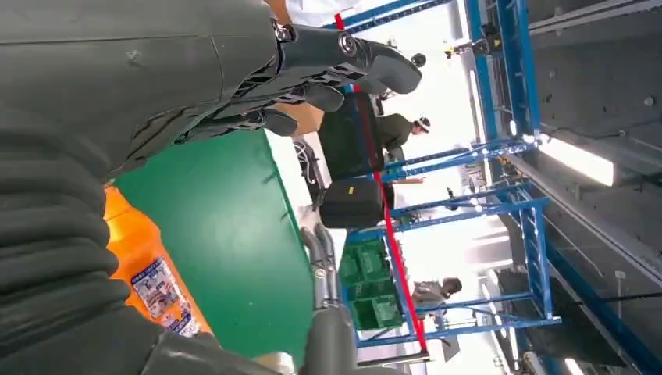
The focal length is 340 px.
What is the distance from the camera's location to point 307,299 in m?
0.91

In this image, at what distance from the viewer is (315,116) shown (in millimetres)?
938

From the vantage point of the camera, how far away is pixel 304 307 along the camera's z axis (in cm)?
88.2
